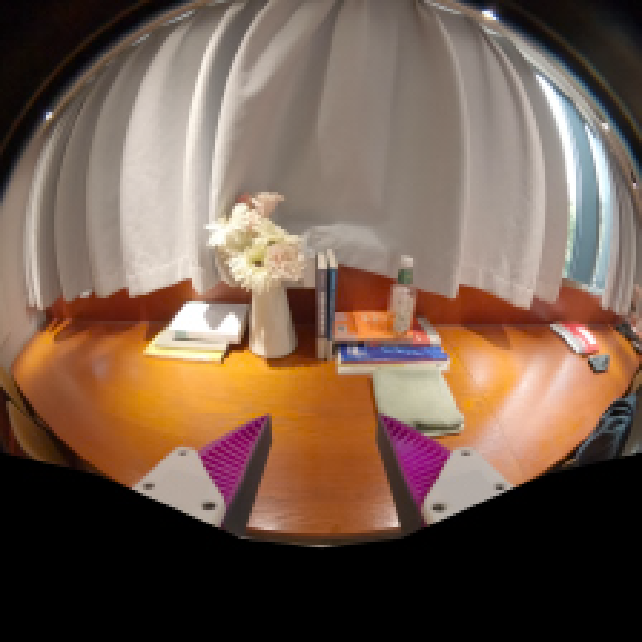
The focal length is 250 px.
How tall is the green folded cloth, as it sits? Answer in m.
0.015 m.
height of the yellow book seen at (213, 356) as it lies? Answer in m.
0.021 m.
